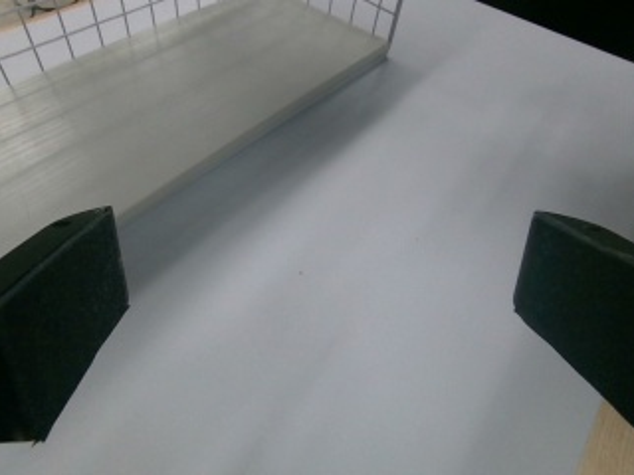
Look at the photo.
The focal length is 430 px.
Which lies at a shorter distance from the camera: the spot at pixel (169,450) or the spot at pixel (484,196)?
The spot at pixel (169,450).
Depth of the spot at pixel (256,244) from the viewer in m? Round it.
Approx. 0.25 m.
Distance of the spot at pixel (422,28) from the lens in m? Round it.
Approx. 0.44 m.
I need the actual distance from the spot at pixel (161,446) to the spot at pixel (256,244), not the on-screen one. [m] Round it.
Approx. 0.11 m.
